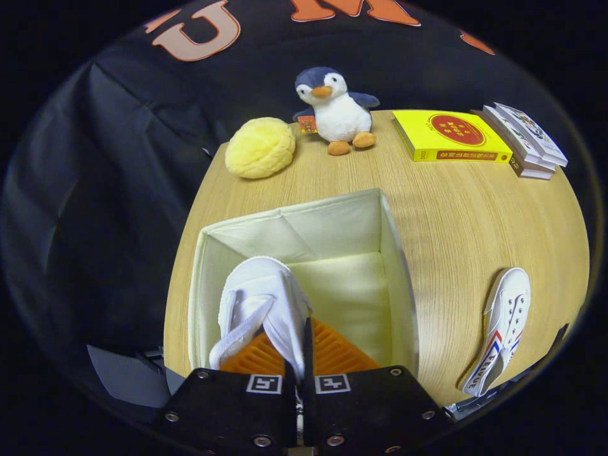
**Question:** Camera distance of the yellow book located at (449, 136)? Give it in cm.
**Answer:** around 31.2 cm

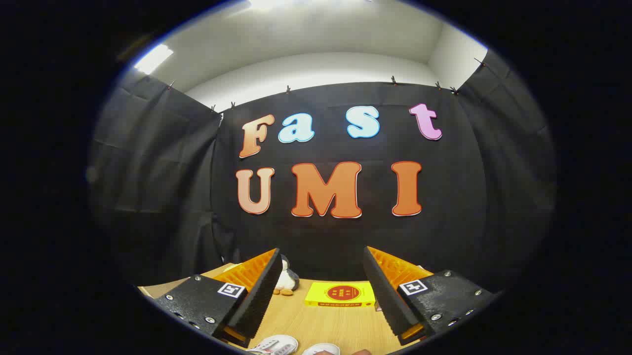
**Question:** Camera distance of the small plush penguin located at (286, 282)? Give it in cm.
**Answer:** around 52.6 cm

